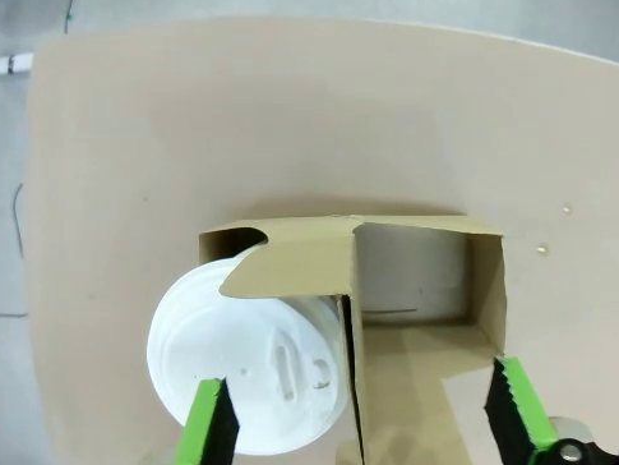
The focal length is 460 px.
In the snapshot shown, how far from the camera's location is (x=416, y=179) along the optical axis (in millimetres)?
343

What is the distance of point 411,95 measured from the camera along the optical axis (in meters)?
0.339

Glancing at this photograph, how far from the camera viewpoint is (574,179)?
33.1 centimetres

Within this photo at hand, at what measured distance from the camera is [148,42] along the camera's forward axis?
354 mm

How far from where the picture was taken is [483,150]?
1.106ft

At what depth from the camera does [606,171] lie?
328 mm

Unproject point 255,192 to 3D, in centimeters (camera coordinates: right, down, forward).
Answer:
(-4.1, -3.1, 35.5)

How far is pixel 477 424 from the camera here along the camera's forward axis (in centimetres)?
35.3

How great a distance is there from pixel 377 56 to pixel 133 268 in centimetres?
26.0

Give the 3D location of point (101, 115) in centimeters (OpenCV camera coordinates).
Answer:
(-17.8, -10.2, 36.1)

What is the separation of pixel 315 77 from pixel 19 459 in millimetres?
1842

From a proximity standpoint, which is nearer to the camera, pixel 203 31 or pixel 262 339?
pixel 262 339

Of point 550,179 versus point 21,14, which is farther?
point 21,14

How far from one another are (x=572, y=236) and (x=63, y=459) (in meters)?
0.529

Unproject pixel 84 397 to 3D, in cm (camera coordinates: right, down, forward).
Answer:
(-21.5, 15.2, 38.3)

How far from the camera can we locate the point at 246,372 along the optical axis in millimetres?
187

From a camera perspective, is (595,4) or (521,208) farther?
(595,4)

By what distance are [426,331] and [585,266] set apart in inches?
5.82

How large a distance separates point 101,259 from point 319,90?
0.229m

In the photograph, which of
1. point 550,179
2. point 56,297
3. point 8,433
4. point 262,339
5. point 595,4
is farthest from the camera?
point 8,433

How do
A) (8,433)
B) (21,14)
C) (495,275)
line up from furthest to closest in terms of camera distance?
(8,433) → (21,14) → (495,275)

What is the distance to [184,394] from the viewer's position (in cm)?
19.4

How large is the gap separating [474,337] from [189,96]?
287 mm
